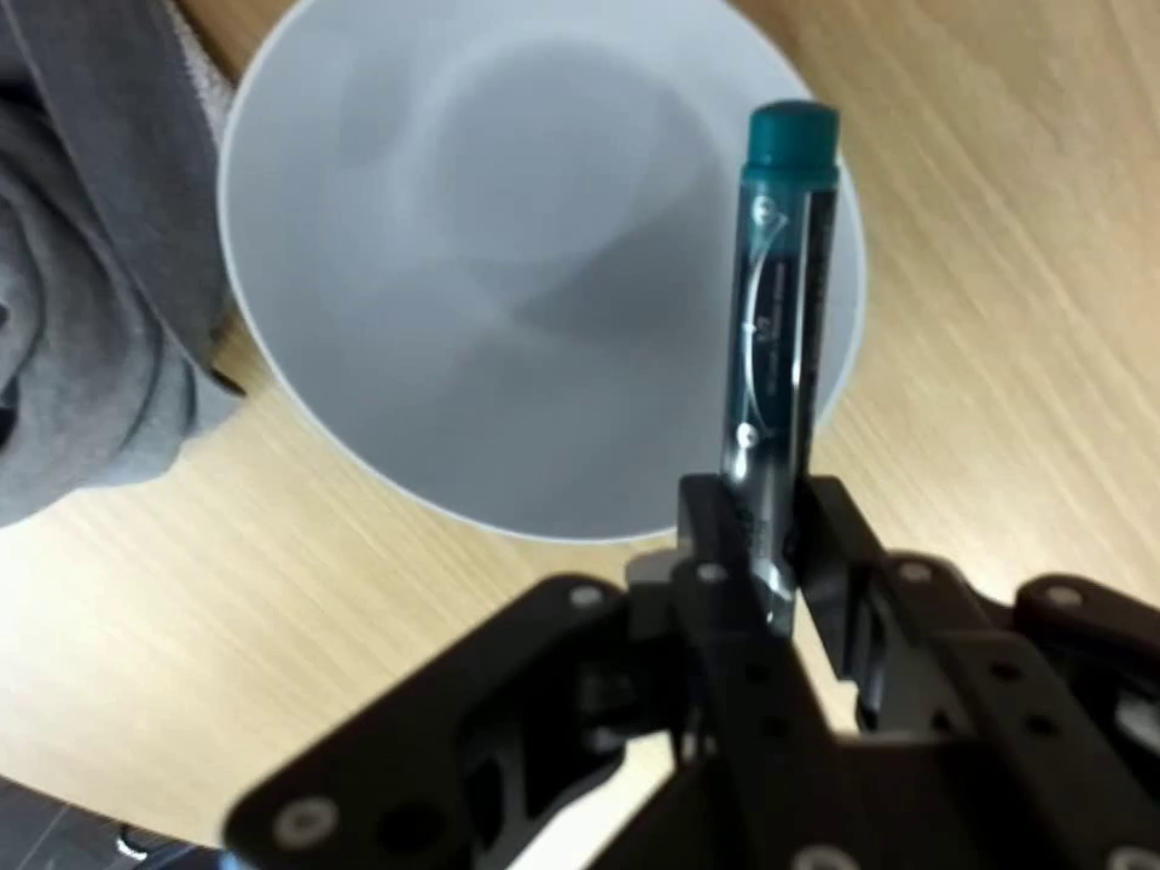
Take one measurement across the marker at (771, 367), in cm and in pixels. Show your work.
Real size ≈ 1.4 cm
Endpoints: (728, 365), (817, 371)
Apparent size = √((817 - 728)² + (371 - 365)²) = 89 px
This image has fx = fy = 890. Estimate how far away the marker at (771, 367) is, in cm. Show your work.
Depth = focal length × real size / apparent size = 890 × 1.4 / 89 = 14.0 cm
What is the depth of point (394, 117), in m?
0.25
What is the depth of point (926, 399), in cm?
30.1
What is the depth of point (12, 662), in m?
0.50
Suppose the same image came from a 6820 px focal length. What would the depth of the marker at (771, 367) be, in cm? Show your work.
Depth = focal length × real size / apparent size = 6820 × 1.4 / 89 = 107.3 cm
